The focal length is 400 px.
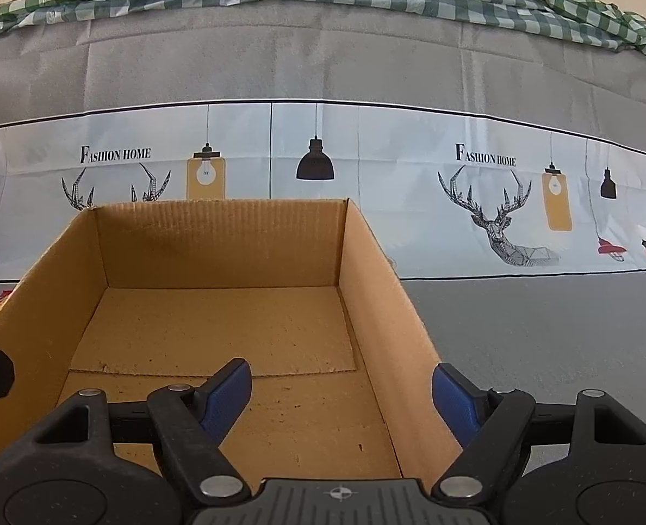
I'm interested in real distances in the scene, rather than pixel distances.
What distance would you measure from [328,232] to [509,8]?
614mm

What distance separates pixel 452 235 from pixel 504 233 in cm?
10.2

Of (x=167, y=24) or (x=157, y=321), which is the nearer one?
(x=157, y=321)

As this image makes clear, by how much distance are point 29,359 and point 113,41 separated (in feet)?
1.771

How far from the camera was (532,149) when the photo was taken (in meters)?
0.670

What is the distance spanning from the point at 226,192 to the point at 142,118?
0.619 ft

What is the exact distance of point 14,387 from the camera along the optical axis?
0.723 feet

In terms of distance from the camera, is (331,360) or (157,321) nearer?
(331,360)

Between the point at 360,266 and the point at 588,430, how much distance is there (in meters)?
0.301

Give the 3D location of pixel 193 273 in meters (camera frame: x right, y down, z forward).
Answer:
(-0.140, 0.012, 0.425)

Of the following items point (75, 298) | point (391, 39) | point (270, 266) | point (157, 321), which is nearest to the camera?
point (75, 298)

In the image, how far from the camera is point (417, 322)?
233 mm

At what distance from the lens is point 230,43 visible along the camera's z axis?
57.0 cm

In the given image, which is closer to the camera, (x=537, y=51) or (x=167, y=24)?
(x=167, y=24)

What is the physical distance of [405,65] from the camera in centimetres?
61.6

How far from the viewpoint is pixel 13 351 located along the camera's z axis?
0.229 m

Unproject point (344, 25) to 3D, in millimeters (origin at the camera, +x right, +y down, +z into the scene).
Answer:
(31, -391, 588)

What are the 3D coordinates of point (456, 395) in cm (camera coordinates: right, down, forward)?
(3.8, 3.8, 10.8)

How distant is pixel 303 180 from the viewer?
62.3 cm

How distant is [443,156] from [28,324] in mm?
627

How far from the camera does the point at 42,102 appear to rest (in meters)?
0.534

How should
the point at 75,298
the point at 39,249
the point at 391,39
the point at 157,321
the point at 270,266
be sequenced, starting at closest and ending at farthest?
the point at 75,298, the point at 157,321, the point at 270,266, the point at 39,249, the point at 391,39

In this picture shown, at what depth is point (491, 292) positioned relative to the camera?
514mm
